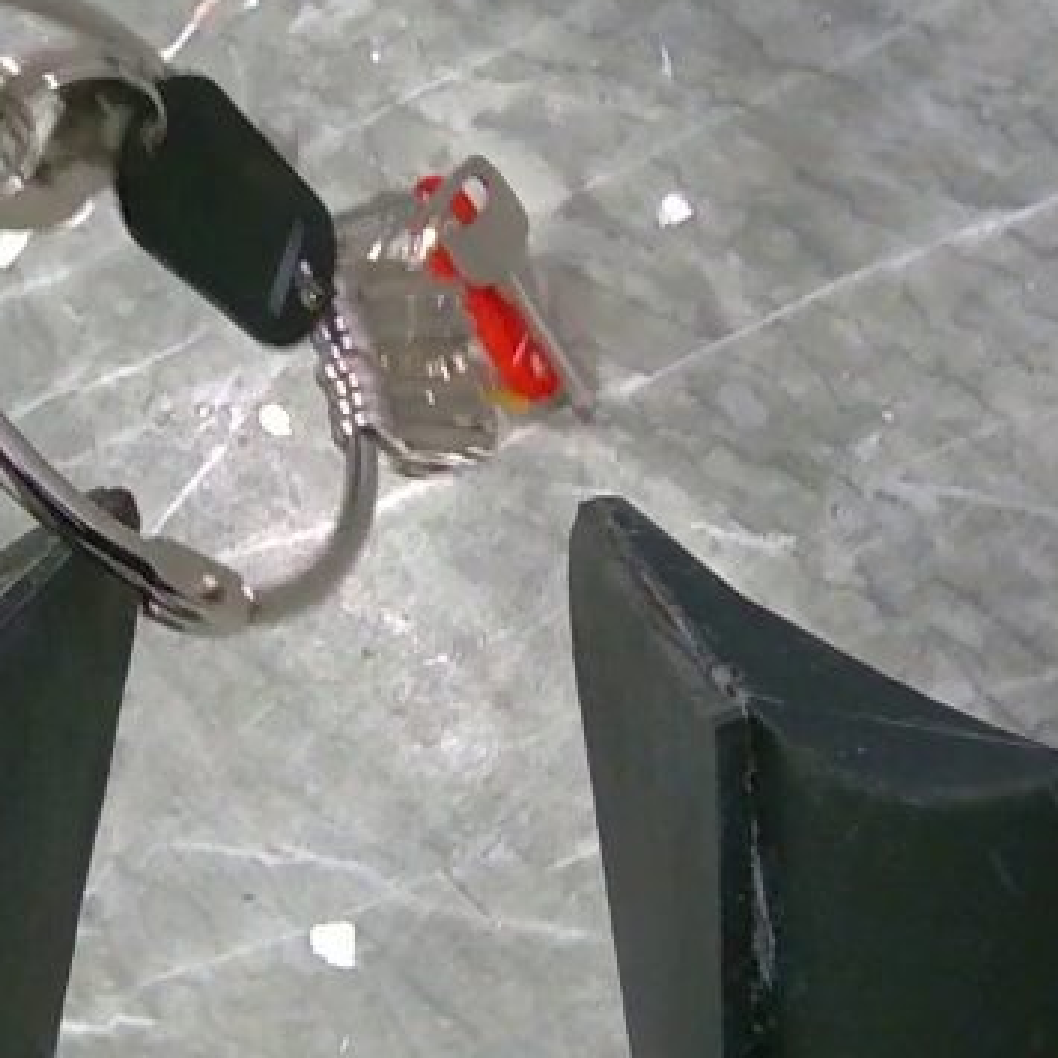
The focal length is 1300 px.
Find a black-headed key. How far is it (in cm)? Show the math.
Location: (219, 204)
Edges: (147, 135), (319, 308)
Span in pixels = sqrt((319 - 147)^2 + (308 - 135)^2) = 244 px
Real span ≈ 2.9 cm
Distance from the camera = focal length * real span / span in pixels = 1300 * 2.9 / 244 = 15.5 cm
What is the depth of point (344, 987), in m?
0.256
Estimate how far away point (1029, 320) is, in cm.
22.2
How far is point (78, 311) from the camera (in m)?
0.304
